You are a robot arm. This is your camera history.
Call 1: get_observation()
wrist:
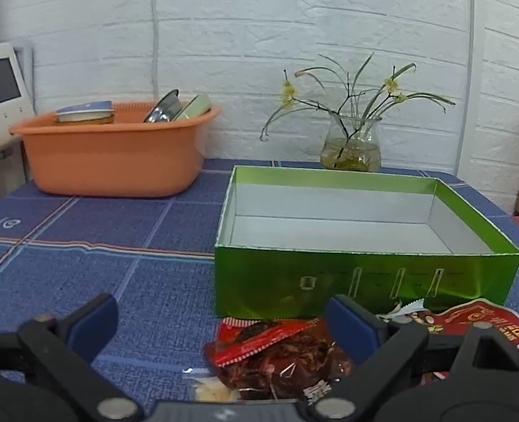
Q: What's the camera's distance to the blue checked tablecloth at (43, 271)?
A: 33 cm
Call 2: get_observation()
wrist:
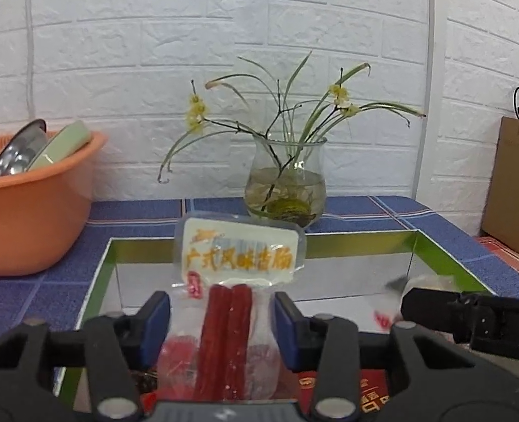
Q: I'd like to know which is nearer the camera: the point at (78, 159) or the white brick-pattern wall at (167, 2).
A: the point at (78, 159)
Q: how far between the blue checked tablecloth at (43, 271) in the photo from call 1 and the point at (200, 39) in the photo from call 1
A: 52 cm
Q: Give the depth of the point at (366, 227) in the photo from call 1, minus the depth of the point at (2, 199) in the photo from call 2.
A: 19 cm
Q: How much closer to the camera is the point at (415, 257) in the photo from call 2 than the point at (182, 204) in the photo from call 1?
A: 19 cm
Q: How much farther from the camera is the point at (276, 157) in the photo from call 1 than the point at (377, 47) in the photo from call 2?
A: 20 cm
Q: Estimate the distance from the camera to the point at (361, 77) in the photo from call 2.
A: 56 cm
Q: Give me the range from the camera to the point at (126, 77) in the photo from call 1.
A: 68 cm
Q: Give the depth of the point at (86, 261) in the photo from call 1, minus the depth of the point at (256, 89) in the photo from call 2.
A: -18 cm
